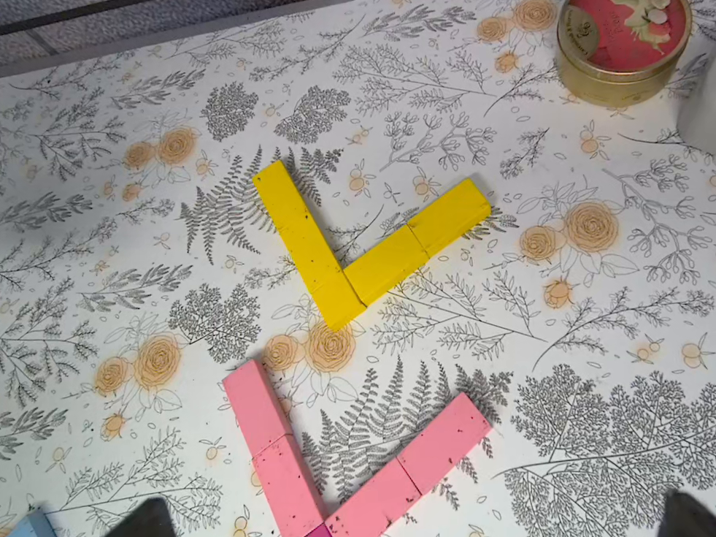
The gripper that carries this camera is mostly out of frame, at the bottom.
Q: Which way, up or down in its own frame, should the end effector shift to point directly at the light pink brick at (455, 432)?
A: Down.
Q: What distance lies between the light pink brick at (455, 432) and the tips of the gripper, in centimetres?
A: 24.5 centimeters.
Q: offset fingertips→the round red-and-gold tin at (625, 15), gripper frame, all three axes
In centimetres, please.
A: Right 16.7 centimeters, up 6.4 centimeters, forward 36.6 centimeters.
